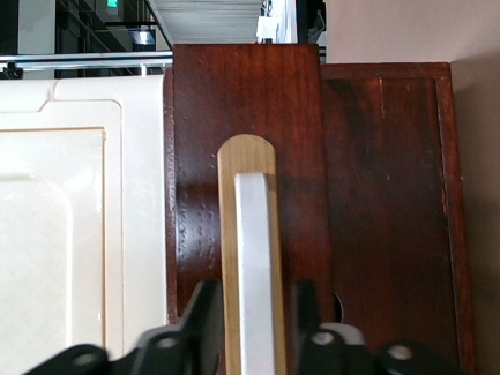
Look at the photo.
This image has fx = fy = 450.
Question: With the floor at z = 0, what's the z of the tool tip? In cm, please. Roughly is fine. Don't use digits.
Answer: fifteen centimetres

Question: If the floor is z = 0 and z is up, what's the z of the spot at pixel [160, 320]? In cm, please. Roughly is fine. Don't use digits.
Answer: twenty-one centimetres

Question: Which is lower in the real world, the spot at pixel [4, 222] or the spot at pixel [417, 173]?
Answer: the spot at pixel [417, 173]

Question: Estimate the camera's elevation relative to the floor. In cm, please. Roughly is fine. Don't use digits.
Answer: sixteen centimetres

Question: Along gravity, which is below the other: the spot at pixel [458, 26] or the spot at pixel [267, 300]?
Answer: the spot at pixel [458, 26]

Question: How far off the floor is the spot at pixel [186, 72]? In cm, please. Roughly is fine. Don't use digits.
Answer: eighteen centimetres

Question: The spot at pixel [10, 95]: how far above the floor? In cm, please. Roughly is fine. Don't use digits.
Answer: thirty-one centimetres

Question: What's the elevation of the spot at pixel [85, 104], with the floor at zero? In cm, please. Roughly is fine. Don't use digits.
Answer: twenty-six centimetres

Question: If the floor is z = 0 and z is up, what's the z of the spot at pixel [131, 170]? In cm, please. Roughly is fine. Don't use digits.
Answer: twenty-three centimetres

